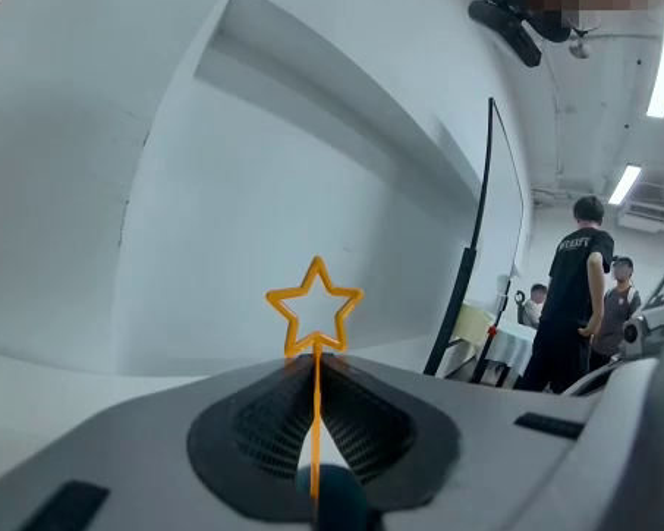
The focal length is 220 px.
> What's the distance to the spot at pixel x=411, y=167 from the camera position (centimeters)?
Approx. 84.3 cm
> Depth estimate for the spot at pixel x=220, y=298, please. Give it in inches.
Approx. 19.6 in
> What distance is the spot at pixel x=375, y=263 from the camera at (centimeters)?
Approx. 83.2 cm
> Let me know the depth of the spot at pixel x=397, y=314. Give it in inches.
Approx. 40.7 in
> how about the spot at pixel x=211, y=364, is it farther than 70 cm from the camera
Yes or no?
No
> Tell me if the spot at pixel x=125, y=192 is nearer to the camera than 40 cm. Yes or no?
Yes
